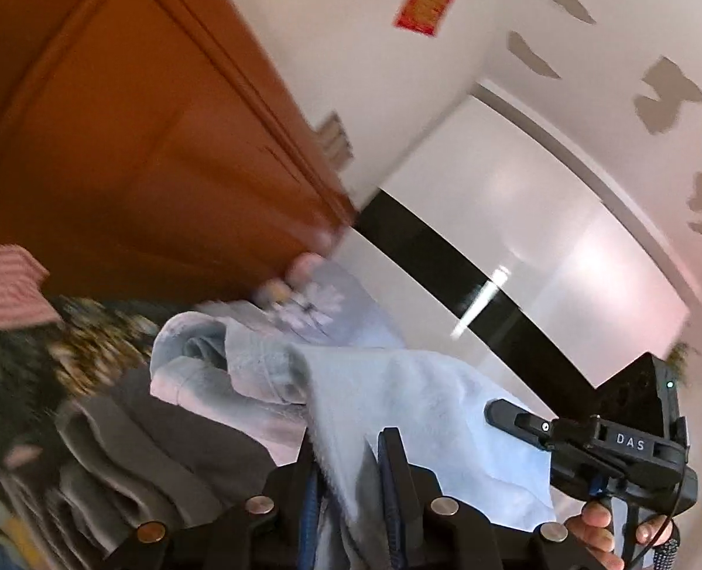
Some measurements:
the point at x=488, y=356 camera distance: 190.4cm
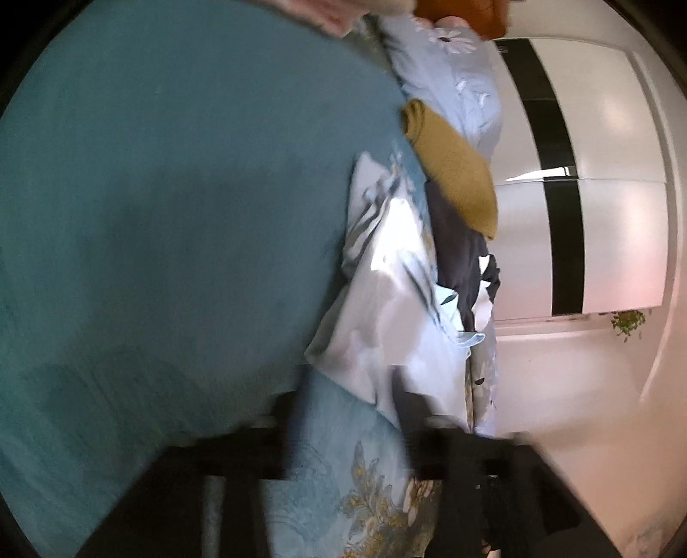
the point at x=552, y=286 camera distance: 151.9cm
